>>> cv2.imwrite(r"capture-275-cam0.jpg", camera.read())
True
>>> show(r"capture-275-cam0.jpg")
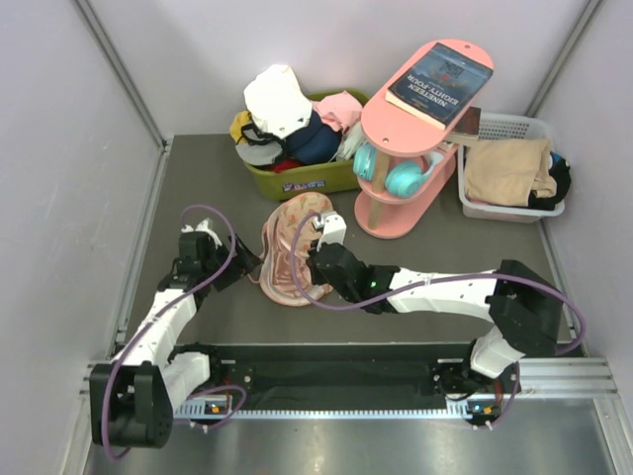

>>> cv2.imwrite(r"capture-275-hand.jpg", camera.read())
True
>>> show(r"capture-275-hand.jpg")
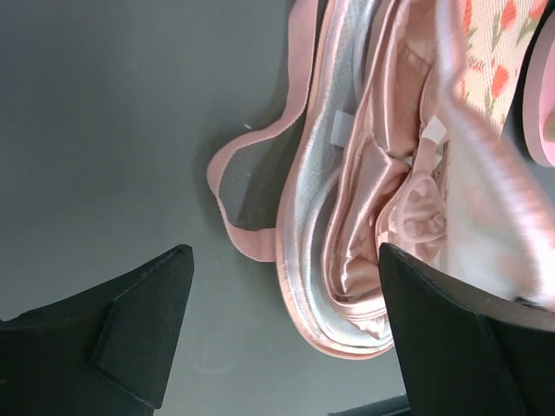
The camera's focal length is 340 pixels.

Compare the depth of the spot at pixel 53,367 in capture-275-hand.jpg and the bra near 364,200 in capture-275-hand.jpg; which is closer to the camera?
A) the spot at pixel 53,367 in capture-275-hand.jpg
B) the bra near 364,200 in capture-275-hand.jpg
A
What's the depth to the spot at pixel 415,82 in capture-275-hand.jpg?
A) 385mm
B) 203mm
B
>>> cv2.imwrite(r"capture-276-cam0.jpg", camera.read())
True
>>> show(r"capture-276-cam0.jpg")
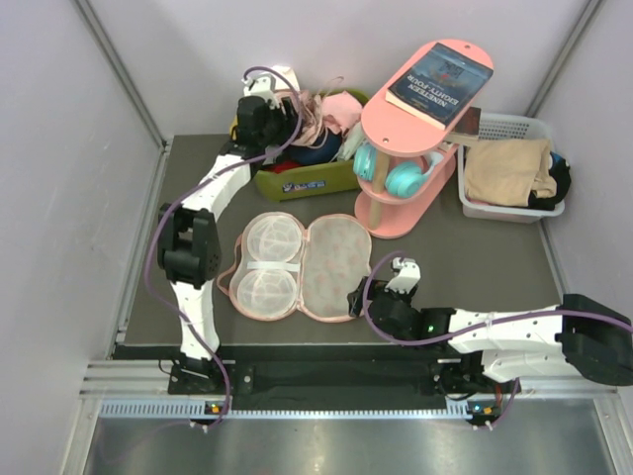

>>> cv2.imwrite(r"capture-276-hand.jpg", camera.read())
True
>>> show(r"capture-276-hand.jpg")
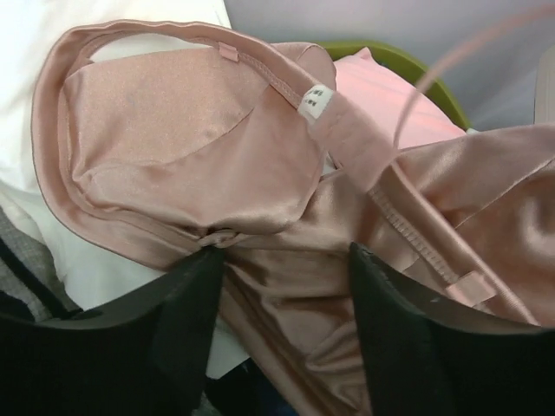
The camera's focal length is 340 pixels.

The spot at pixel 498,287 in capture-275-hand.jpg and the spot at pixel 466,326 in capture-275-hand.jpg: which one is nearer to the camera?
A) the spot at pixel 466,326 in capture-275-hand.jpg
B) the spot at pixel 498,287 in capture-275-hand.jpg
A
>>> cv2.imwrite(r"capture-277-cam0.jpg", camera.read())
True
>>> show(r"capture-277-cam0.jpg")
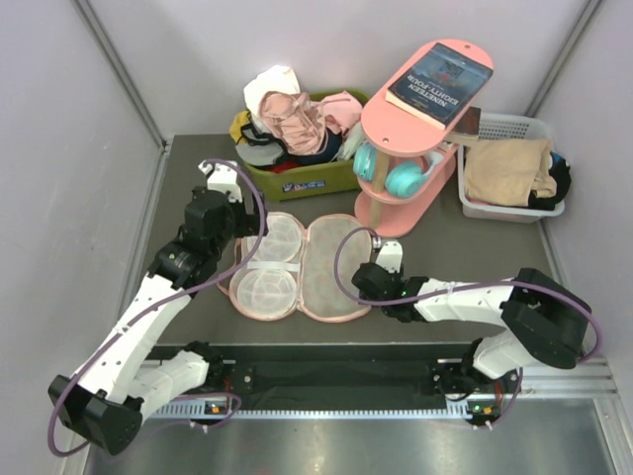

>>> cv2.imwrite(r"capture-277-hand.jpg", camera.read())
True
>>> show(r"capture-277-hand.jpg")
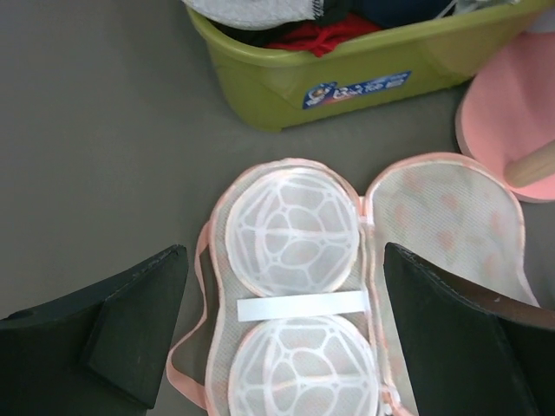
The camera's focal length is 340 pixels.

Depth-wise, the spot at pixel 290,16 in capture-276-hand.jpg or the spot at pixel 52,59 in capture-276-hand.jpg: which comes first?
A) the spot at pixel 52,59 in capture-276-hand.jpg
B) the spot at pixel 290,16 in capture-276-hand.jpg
A
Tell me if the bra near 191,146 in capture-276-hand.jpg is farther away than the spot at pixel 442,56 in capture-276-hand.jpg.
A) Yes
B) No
B
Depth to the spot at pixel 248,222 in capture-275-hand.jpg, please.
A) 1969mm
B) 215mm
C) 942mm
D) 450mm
B
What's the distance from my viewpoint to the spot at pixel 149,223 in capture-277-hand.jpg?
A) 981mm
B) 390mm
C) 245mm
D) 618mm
B
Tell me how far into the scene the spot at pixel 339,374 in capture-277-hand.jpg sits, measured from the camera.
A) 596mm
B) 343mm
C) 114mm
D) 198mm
B
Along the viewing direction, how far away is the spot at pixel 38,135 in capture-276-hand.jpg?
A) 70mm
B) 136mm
B
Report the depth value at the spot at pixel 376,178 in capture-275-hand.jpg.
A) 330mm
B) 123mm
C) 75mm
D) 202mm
D
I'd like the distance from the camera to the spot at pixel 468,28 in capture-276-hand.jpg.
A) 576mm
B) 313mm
B
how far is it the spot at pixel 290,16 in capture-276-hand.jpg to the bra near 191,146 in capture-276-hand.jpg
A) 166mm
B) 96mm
A
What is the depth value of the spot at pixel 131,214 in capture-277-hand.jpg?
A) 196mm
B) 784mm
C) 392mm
C
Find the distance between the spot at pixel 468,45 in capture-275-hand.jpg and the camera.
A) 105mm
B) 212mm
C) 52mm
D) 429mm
B
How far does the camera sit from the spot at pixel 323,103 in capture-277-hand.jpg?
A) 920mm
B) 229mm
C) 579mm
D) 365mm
D
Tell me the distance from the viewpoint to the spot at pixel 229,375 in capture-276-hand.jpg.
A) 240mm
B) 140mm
B
